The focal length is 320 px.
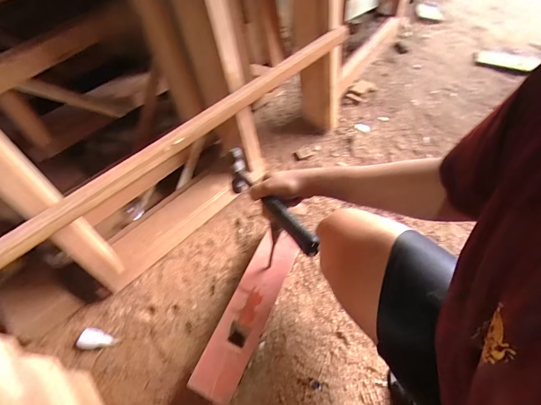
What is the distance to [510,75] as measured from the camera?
106.0 cm

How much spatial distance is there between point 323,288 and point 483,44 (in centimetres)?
107.9

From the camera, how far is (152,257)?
2.663 feet

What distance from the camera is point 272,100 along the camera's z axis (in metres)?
1.070

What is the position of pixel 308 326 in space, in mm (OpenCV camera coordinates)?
(91, 302, 769)

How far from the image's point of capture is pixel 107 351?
2.354 ft

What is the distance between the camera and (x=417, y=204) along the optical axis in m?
0.506

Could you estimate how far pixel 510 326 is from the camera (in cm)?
23.3

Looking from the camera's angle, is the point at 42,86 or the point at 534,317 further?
the point at 42,86

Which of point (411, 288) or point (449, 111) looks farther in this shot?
point (449, 111)

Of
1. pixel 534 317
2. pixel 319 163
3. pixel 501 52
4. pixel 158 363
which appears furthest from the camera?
pixel 501 52

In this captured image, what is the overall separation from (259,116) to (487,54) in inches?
33.76

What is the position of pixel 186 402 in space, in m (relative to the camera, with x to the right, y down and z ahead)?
(-0.179, 0.429, 0.678)

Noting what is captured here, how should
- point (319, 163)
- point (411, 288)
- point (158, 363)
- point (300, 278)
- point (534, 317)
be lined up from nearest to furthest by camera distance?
1. point (534, 317)
2. point (411, 288)
3. point (158, 363)
4. point (300, 278)
5. point (319, 163)

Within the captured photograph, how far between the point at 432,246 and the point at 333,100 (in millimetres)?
625

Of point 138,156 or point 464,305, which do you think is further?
point 138,156

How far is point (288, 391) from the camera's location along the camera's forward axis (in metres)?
0.701

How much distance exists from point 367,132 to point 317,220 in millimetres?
359

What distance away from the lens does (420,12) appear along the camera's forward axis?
1.179 meters

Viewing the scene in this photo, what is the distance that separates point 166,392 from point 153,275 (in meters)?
0.265

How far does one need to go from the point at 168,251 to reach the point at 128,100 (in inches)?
18.76

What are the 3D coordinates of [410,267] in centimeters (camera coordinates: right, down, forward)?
(23.2, 10.8, 52.6)

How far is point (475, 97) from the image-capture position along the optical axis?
106.9 centimetres
